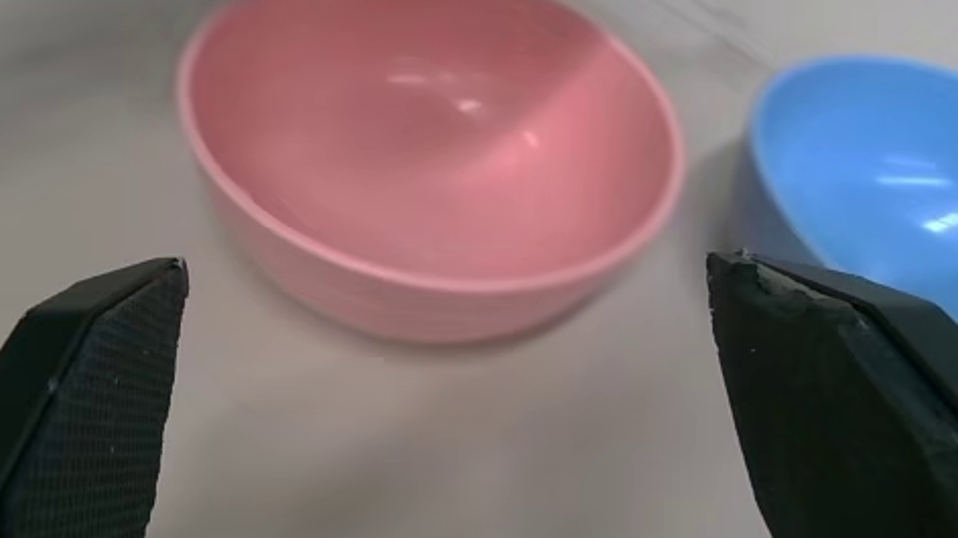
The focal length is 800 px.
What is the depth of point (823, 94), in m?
0.248
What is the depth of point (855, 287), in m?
0.077
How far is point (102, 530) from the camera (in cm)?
7.3
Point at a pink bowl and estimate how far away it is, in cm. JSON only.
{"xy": [425, 173], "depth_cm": 25.8}
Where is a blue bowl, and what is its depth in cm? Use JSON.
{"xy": [894, 195], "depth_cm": 25.4}
